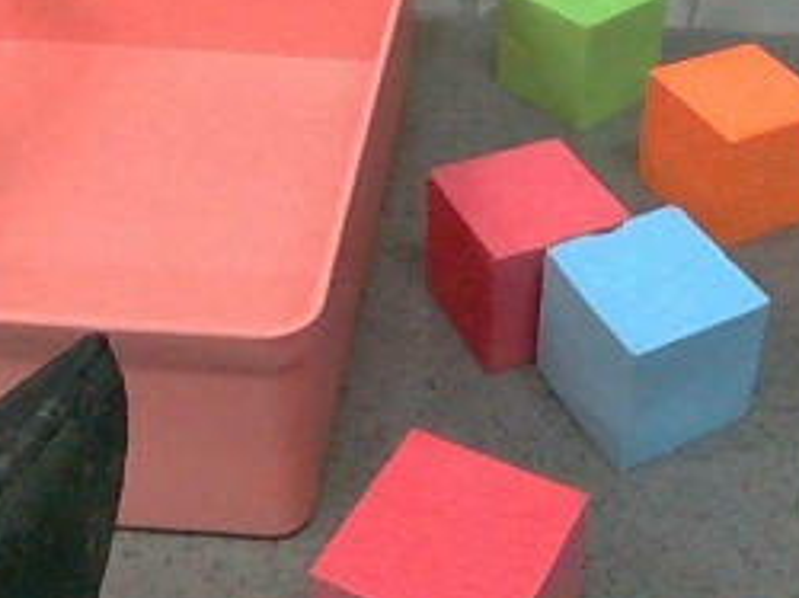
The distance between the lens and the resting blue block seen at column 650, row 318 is 43 cm.
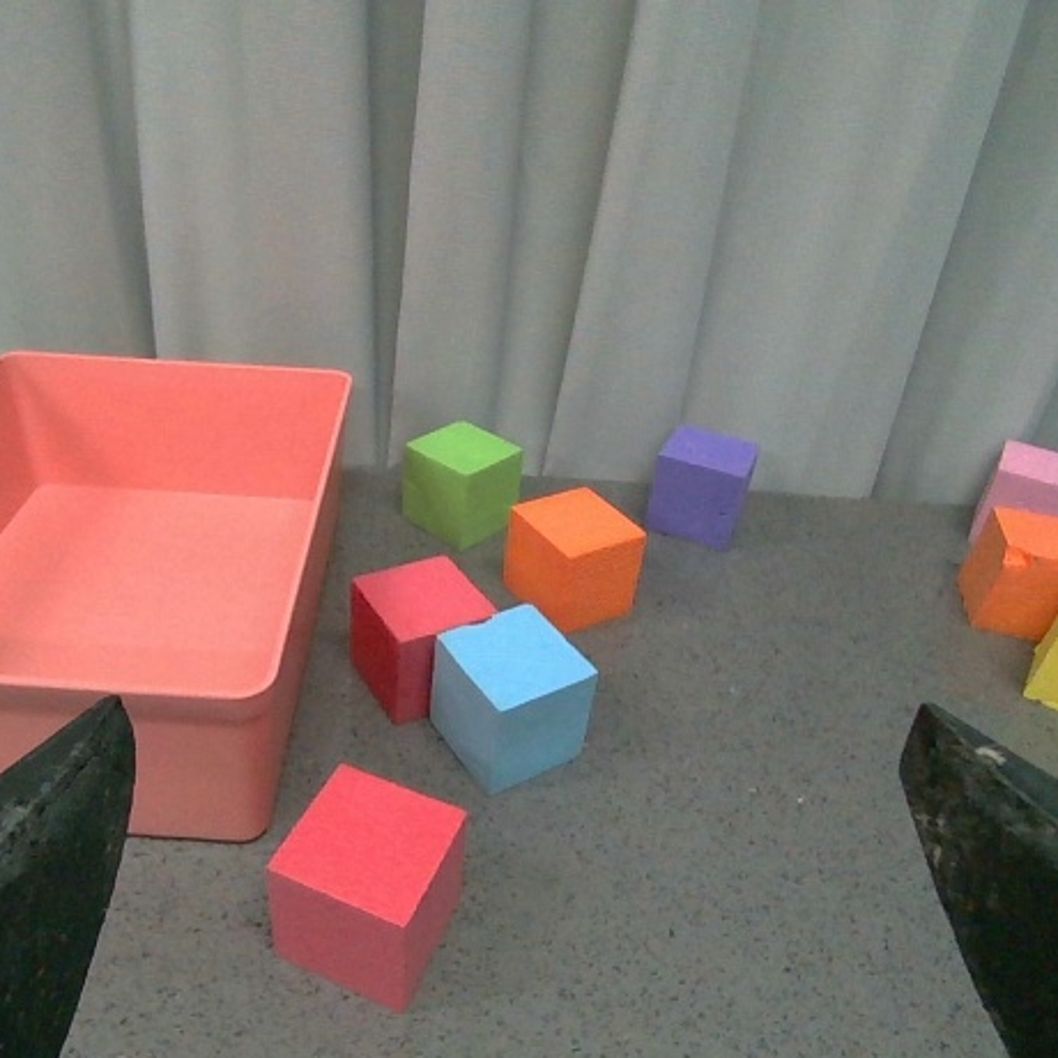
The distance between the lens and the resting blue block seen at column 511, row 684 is 43 cm.
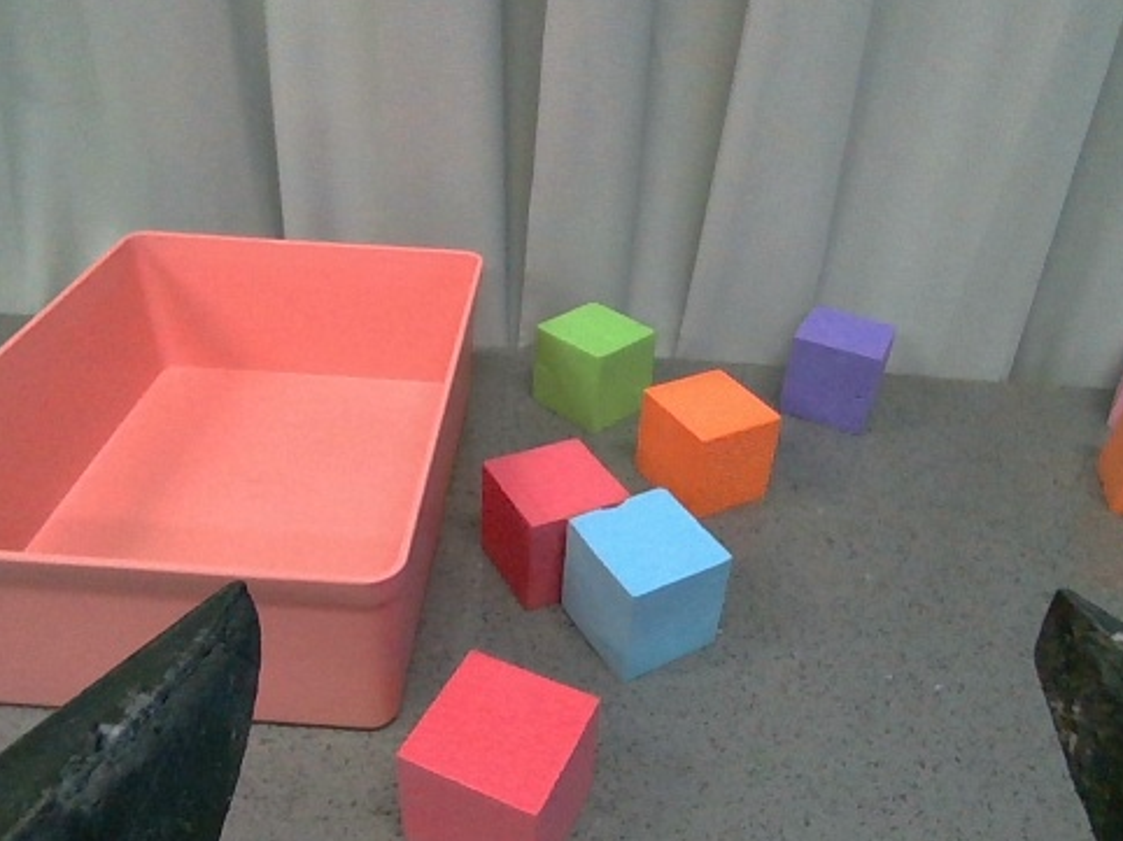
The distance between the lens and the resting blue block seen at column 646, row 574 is 43 cm.
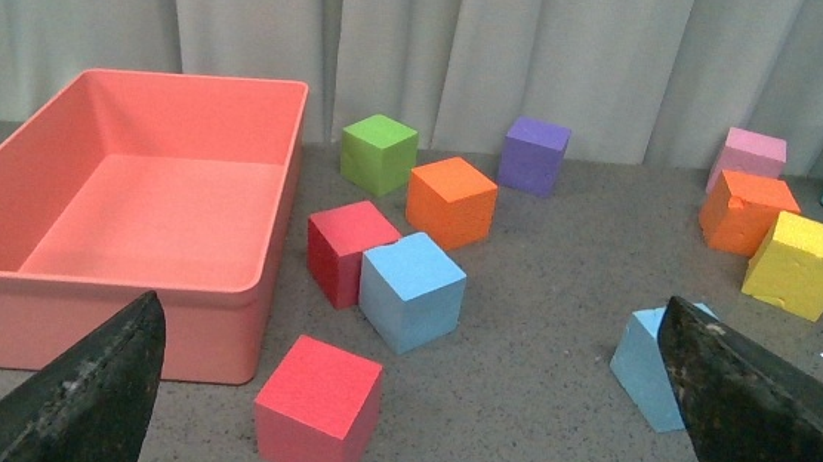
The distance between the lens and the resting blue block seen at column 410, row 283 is 43 cm.
